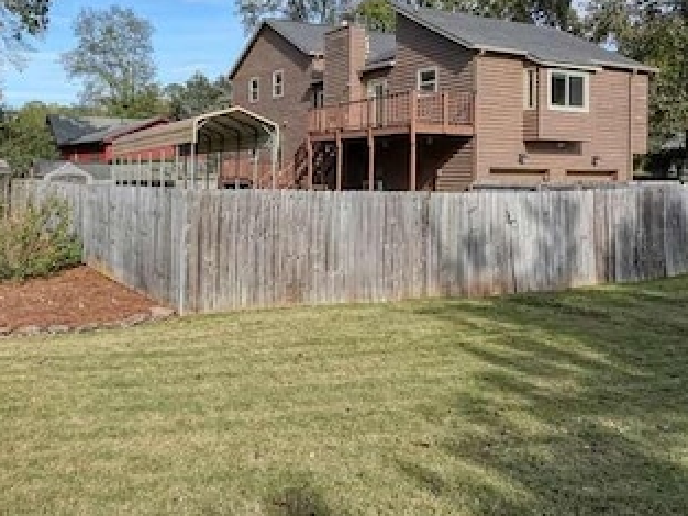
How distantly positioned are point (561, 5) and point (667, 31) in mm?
22357

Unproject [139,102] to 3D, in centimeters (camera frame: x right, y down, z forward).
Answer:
(-1850, -1416, 6360)

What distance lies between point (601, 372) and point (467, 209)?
4173 mm

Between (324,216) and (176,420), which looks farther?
(324,216)

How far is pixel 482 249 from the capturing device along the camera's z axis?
10.9m

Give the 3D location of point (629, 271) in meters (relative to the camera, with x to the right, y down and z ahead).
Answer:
(4.42, 0.14, 12.85)

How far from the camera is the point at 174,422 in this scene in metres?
4.94

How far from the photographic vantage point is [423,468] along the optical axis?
4480 millimetres

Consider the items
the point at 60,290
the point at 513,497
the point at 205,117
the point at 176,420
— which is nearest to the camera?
the point at 513,497

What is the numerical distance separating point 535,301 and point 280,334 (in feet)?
13.6

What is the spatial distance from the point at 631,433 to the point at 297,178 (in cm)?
2329

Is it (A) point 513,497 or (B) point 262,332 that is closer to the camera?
(A) point 513,497

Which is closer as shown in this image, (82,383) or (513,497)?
(513,497)

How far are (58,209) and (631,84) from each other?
20.3 metres

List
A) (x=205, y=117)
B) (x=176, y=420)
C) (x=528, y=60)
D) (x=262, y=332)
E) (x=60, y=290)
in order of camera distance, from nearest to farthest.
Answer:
(x=176, y=420)
(x=262, y=332)
(x=60, y=290)
(x=205, y=117)
(x=528, y=60)

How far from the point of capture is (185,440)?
463 centimetres

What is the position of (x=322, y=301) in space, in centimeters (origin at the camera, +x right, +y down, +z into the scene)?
(-32, 54, 960)

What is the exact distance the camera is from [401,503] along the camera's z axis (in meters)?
4.01

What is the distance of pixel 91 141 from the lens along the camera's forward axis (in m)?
46.0

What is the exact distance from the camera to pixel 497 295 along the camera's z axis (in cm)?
1101

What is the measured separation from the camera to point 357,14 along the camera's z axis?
4554 cm

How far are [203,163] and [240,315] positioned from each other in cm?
1913

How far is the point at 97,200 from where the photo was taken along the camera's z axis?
1190cm
